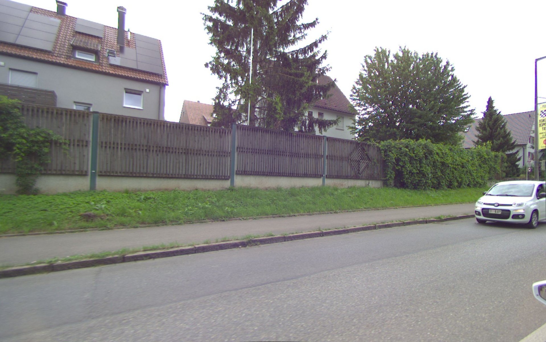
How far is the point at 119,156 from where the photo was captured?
382 inches

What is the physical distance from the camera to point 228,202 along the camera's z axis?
9.94m

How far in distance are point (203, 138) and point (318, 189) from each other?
566 centimetres

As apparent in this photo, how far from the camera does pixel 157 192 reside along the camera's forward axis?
995 centimetres

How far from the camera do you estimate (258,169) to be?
495 inches

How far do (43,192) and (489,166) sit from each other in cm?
2900

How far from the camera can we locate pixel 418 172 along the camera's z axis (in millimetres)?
17164

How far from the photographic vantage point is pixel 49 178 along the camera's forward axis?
8.82m

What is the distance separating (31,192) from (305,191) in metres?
9.70

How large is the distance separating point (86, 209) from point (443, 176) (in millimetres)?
19945

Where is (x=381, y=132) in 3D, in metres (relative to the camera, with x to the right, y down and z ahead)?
(8.56, -3.10, 22.48)

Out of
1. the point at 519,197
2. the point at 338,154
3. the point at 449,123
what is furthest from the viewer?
the point at 449,123

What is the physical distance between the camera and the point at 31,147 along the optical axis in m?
8.34

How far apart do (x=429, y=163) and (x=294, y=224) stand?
44.1 ft

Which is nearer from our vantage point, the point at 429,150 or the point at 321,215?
the point at 321,215

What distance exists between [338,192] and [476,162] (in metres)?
15.3

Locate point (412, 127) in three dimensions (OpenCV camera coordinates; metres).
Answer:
(11.03, -3.52, 22.42)

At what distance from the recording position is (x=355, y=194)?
13290 millimetres

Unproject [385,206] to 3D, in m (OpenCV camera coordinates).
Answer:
(5.13, 1.48, 12.98)

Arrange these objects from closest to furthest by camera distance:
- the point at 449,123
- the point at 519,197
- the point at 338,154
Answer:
1. the point at 519,197
2. the point at 338,154
3. the point at 449,123

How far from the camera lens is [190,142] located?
1097cm

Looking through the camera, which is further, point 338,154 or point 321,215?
point 338,154

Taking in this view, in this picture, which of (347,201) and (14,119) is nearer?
(14,119)
